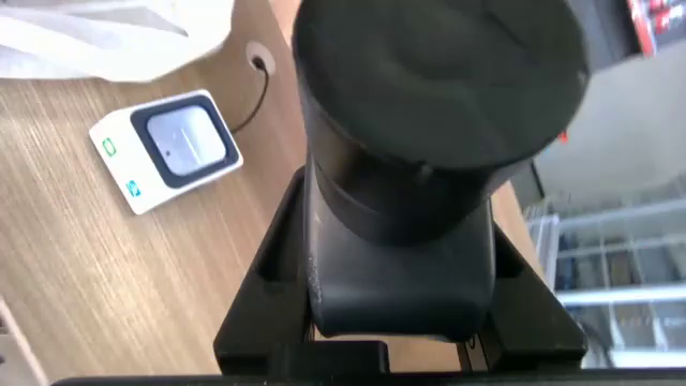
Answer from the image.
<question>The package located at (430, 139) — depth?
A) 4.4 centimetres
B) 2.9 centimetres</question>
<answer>A</answer>
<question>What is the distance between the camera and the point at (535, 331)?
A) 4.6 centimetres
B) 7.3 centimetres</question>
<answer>B</answer>
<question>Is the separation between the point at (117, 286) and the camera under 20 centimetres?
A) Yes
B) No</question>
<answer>B</answer>
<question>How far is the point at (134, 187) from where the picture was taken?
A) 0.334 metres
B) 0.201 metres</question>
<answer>A</answer>
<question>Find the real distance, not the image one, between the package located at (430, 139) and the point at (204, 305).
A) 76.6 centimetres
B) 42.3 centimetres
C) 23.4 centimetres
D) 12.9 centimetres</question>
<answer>B</answer>
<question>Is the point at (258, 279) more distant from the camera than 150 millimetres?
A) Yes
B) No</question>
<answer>B</answer>
